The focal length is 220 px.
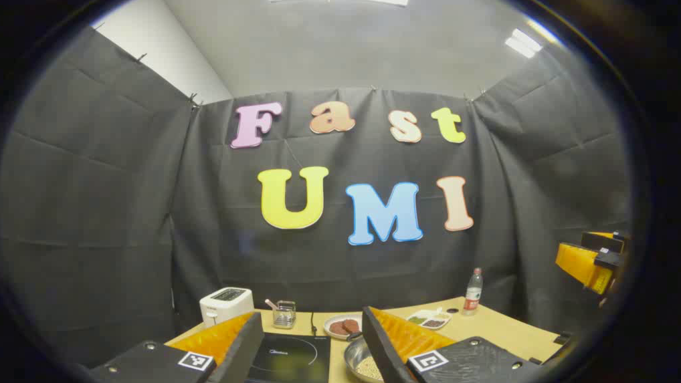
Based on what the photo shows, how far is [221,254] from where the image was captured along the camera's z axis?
0.898 meters

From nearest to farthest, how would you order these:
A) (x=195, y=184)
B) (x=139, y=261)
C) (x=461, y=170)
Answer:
1. (x=139, y=261)
2. (x=195, y=184)
3. (x=461, y=170)

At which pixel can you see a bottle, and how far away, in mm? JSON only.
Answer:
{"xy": [473, 291], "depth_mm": 654}

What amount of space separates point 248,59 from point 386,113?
1805 mm

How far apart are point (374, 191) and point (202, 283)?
1041mm

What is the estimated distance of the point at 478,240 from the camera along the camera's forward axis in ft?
3.315

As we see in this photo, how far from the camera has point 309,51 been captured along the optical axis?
1.801 m

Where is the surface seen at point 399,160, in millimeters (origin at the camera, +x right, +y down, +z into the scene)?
(328, -198, 1141)

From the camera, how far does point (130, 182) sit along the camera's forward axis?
2.083ft

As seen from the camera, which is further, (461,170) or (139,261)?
(461,170)

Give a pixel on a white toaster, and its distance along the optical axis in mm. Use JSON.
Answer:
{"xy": [227, 304], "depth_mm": 518}

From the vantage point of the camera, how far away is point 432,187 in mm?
1101

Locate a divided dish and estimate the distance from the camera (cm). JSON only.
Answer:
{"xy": [434, 320], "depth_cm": 63.7}

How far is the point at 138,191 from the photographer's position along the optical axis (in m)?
0.681

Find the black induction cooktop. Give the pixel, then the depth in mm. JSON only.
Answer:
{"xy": [290, 366], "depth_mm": 348}

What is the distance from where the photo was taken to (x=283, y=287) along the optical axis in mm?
892

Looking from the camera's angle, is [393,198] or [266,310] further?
[393,198]

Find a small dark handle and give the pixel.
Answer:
(354, 336)

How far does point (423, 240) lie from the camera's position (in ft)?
3.310

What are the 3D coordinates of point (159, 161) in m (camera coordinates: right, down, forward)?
(-0.968, -0.214, 0.848)

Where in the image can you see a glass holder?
(284, 314)

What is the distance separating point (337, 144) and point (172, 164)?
37.94 inches

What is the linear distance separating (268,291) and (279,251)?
9.18 inches
